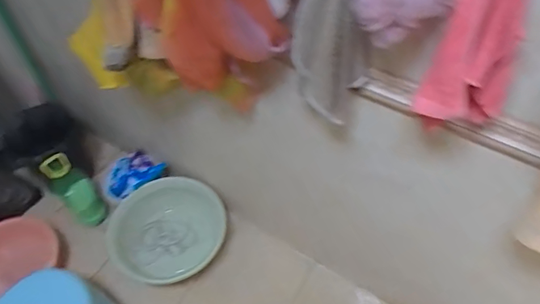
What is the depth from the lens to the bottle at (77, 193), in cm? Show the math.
Opposite edges: (45, 159), (103, 220)
True span parallel to the image plane ~ 27.9 cm
Apparent span = sqrt((103 - 45)**2 + (220 - 159)**2) = 84 px
Focal length ~ 430 px
Depth = focal length * true span / apparent span = 430 * 27.9 / 84 = 142.8 cm
